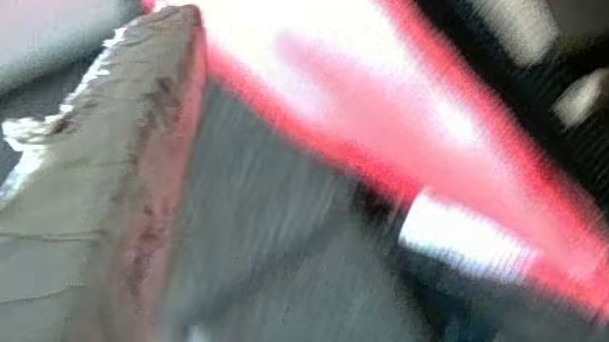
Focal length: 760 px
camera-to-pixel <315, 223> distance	30 in
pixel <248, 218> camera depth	30 in
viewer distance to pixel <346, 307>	32 in
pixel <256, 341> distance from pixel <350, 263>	5 in
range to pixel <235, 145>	29 in
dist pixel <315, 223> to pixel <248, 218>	3 in
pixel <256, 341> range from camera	31 in
